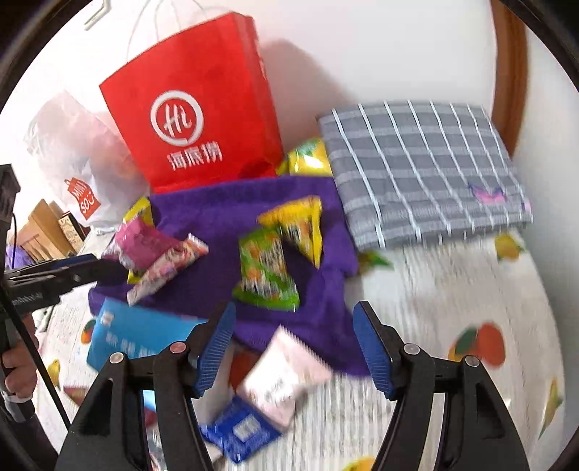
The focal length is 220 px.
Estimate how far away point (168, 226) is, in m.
0.325
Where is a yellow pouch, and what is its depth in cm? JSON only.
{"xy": [141, 208], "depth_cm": 24.4}
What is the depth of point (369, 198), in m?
0.237
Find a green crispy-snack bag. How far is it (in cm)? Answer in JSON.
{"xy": [266, 285], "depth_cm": 19.9}
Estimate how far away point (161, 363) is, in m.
0.062
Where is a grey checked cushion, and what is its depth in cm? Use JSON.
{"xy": [421, 172], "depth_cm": 25.4}
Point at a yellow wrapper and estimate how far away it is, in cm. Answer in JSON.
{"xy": [298, 218], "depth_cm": 21.8}
